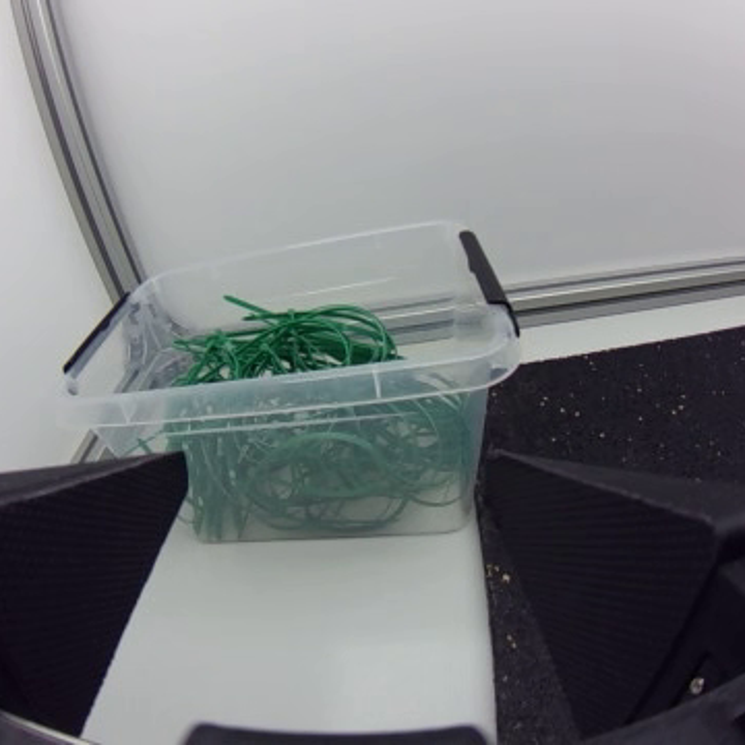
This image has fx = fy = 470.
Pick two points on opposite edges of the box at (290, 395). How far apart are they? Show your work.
Physical span ≈ 23.0 cm
Opposite edges: (283, 249), (297, 536)
Span in the image = √((297 − 283)² + (536 − 249)²) = 287 px
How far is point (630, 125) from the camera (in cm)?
41.5
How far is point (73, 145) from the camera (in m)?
0.438
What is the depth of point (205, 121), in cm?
46.6
